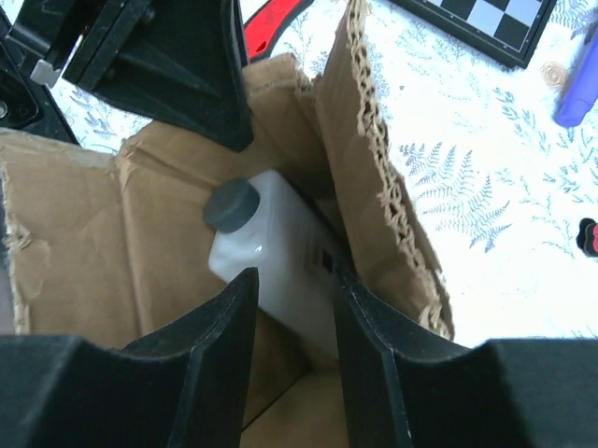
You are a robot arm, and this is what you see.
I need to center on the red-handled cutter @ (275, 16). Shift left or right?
left
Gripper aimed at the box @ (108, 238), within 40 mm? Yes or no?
no
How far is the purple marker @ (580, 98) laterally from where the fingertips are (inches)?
right: 12.6 in
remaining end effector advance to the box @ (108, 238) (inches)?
roughly 1.0 in
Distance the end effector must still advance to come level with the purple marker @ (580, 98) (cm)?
roughly 29.9 cm
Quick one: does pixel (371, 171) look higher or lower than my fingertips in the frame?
higher
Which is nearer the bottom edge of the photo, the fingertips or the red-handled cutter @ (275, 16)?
the fingertips
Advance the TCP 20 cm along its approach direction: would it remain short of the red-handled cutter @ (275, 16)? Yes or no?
yes
